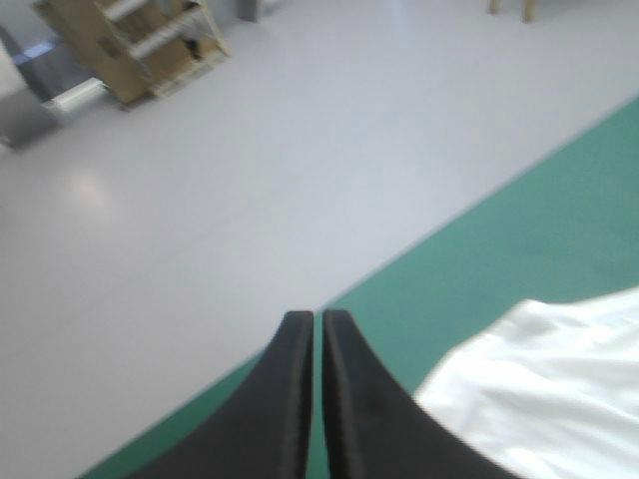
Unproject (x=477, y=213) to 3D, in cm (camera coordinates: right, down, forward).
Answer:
(23.9, -0.3, 73.0)

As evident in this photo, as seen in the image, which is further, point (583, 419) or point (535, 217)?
point (535, 217)

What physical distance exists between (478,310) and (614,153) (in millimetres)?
330

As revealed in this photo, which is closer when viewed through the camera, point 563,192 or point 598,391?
point 598,391

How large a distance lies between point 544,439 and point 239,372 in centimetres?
38.0

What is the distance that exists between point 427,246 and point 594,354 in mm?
267

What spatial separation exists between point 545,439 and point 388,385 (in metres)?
0.462

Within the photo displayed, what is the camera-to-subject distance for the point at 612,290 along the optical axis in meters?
0.561

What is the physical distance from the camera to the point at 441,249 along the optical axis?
70.2cm

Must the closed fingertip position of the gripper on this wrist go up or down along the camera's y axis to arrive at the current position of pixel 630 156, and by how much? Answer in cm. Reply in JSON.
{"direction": "up", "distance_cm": 11.5}

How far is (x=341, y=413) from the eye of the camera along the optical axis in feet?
0.244

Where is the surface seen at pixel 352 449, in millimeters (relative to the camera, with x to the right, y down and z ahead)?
(5, 30, 64)

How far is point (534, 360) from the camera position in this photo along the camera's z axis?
50.6cm

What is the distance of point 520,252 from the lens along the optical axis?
0.648 m

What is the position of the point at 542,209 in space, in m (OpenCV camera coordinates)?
(0.315, -0.008, 0.691)

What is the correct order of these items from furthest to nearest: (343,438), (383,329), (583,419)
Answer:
(383,329), (583,419), (343,438)

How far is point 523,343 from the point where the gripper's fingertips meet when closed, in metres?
0.477

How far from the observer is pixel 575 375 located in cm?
48.0

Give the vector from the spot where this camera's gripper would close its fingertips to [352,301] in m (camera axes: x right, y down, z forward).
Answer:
(0.051, 0.090, 0.571)

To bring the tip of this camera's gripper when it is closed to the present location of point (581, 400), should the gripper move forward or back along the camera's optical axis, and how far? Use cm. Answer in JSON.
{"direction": "forward", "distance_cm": 33.7}

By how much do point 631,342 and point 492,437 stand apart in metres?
0.163

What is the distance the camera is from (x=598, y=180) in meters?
0.693

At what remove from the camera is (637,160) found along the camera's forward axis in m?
0.695

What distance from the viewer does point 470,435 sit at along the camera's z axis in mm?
490

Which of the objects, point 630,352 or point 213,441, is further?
point 630,352

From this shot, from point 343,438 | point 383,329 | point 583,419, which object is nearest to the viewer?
point 343,438
